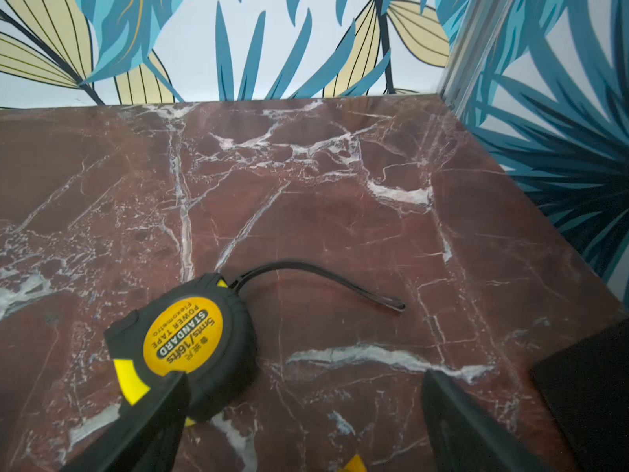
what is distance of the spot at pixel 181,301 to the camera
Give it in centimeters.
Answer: 15.2 centimeters
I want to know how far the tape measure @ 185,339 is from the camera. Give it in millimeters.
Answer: 138 millimeters
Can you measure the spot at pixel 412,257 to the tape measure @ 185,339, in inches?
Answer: 6.9 inches
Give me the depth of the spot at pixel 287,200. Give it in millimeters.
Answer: 254 millimeters
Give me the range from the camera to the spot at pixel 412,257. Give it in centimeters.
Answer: 22.3 centimeters
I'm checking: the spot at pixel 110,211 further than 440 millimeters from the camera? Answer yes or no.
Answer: No
